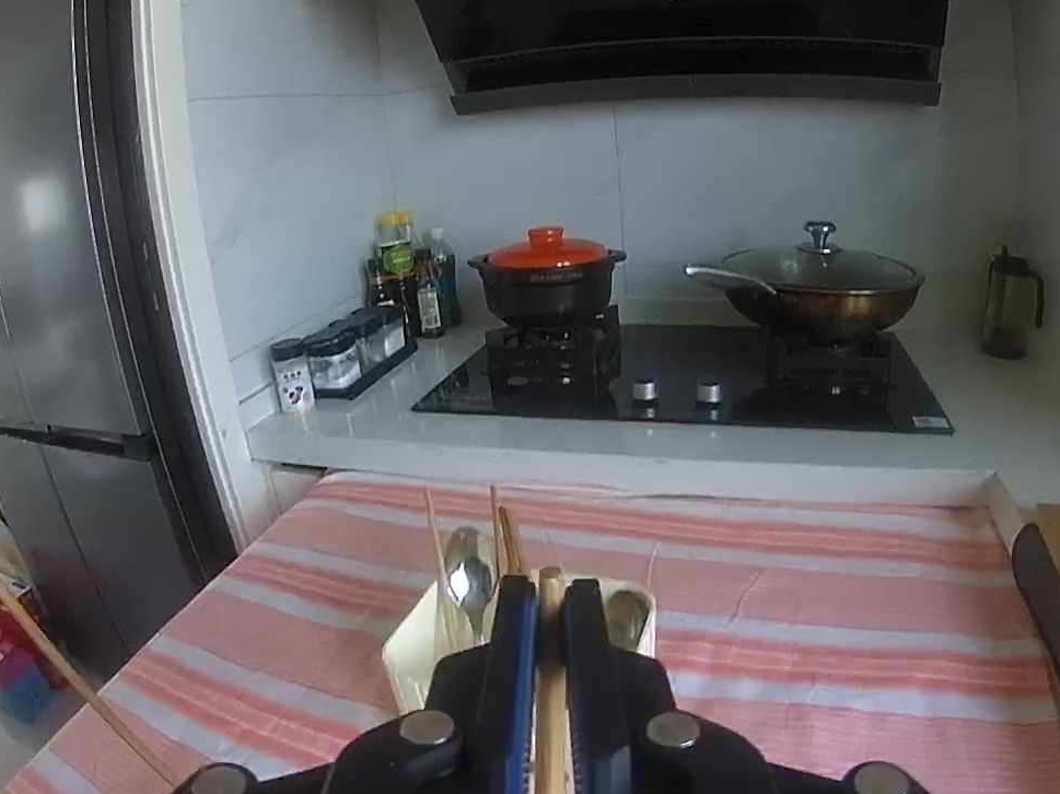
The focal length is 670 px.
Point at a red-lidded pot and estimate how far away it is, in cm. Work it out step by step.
Pixel: (554, 279)
Endpoints: (481, 278), (613, 273)
Span in pixels = sqrt((613 - 481)**2 + (278 - 273)**2) = 132 px
Actual span ~ 20.3 cm
Depth = focal length * actual span / span in pixels = 670 * 20.3 / 132 = 103.0 cm
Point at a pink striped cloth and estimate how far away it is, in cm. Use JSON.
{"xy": [839, 634], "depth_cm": 53.4}
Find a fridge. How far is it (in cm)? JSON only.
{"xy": [43, 304], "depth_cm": 93.6}
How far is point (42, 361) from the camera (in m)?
0.994
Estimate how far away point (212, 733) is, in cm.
47.6
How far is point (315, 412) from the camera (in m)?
0.992
